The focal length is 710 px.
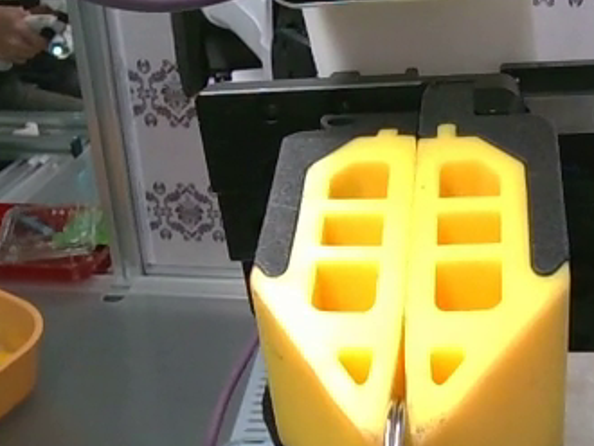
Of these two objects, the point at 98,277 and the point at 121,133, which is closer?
the point at 121,133

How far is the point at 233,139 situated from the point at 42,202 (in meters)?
0.898

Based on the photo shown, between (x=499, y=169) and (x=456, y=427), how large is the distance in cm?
4.8

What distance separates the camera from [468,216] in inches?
4.54

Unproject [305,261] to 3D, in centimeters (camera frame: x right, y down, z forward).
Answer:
(0.2, 0.6, 11.5)

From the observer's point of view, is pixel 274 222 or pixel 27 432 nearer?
pixel 274 222

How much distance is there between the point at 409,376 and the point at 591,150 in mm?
86

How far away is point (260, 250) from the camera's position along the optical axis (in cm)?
11.9

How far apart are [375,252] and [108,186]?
2.274ft

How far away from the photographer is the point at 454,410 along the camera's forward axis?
9.2 cm

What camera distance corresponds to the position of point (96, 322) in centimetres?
73.1

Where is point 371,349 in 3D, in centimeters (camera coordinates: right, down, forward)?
(1.1, 1.8, 10.1)

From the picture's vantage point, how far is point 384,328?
103mm

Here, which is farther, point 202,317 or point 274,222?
point 202,317

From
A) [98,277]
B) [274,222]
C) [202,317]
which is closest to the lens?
[274,222]

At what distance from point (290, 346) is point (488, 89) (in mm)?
69

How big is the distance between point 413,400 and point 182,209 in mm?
713

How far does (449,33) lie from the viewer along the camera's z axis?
0.516ft

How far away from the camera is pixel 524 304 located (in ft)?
0.328

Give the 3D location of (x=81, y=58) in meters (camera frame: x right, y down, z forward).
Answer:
(-0.204, -0.158, 0.715)

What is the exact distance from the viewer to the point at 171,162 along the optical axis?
771mm

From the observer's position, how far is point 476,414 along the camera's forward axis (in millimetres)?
95

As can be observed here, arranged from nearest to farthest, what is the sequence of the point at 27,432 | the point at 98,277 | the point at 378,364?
the point at 378,364
the point at 27,432
the point at 98,277
